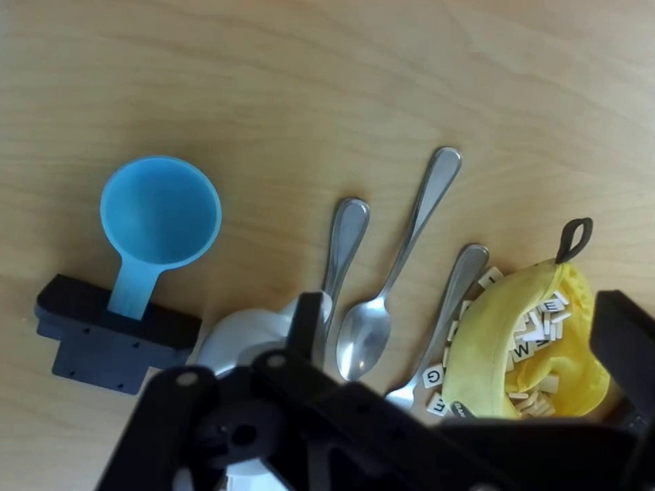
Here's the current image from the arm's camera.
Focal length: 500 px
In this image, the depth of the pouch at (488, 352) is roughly 37 centimeters.
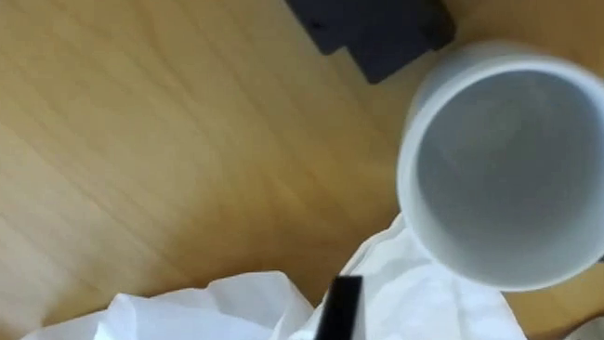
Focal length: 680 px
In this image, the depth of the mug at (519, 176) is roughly 30 centimeters.
